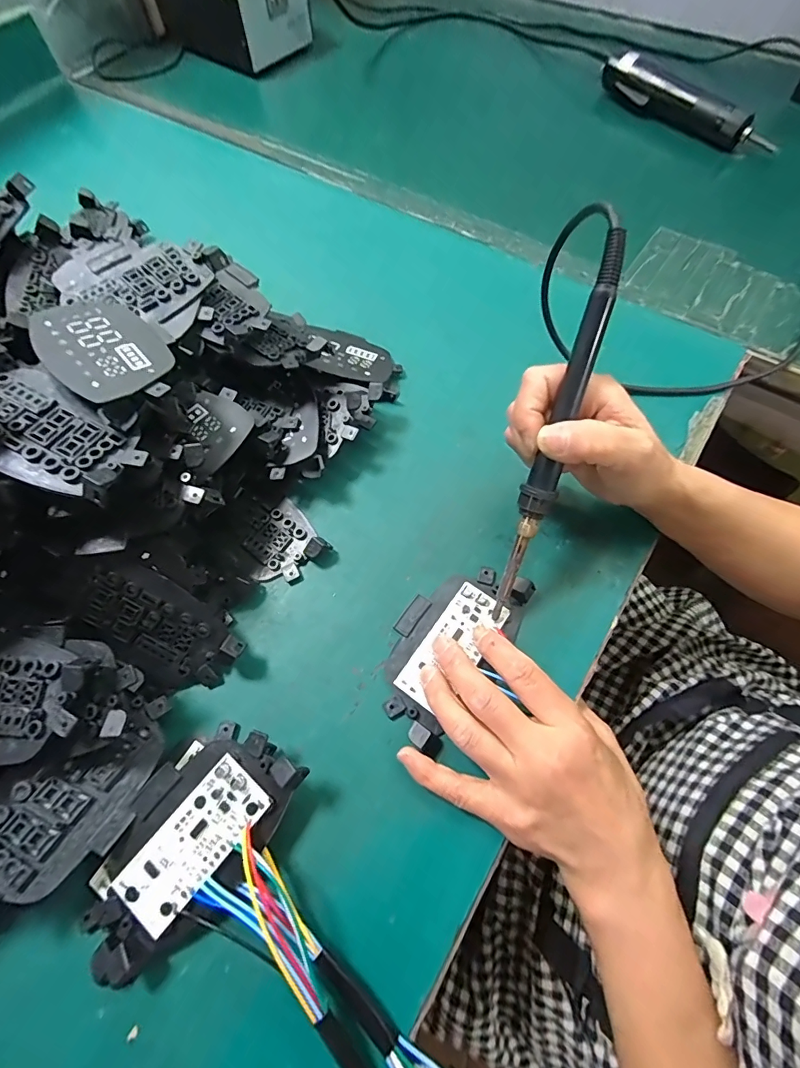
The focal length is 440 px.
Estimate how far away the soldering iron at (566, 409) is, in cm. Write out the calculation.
Edge pixels: (582, 208), (499, 618)
True span across the view: about 23.3 cm
Apparent span = sqrt((582 - 499)^2 + (618 - 208)^2) = 418 px
Depth = focal length * true span / apparent span = 440 * 23.3 / 418 = 24.5 cm
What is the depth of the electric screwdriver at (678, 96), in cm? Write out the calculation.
Edge pixels: (608, 57), (776, 153)
True span across the view: about 23.2 cm
Apparent span = sqrt((776 - 608)^2 + (153 - 57)^2) = 193 px
Depth = focal length * true span / apparent span = 440 * 23.2 / 193 = 52.9 cm
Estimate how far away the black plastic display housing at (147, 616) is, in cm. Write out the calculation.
Edge pixels: (84, 584), (226, 672)
True span across the view: about 10.0 cm
Apparent span = sqrt((226 - 84)^2 + (672 - 584)^2) = 167 px
Depth = focal length * true span / apparent span = 440 * 10.0 / 167 = 26.3 cm
